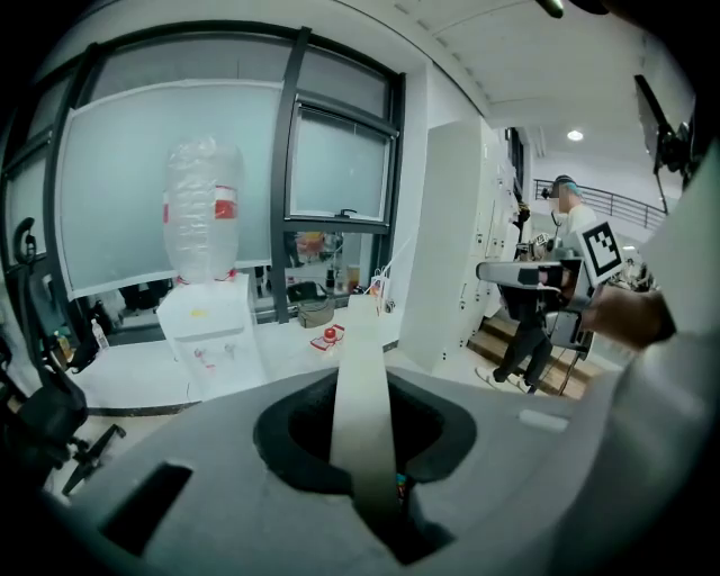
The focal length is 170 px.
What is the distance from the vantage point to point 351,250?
1.539 meters

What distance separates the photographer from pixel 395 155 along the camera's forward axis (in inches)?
46.31

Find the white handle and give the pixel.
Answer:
(362,405)

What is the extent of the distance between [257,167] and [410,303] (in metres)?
1.439

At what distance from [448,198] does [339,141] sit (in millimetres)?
855

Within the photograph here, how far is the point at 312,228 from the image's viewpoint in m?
1.070

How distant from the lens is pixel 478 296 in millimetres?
1233

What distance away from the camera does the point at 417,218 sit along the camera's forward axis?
118.3 cm

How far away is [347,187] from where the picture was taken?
1.149 m

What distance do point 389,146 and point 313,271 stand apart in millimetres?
1244

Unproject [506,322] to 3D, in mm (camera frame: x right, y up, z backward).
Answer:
(1764, -447, -1617)

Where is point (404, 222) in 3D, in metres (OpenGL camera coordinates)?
(0.367, 0.508, -1.294)

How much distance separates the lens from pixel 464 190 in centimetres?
85.1

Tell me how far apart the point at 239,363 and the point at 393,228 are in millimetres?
1375

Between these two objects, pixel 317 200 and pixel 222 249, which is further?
pixel 317 200

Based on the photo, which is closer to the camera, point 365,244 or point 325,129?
point 325,129

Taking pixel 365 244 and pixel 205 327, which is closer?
pixel 205 327

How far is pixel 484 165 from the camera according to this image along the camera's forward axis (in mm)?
745
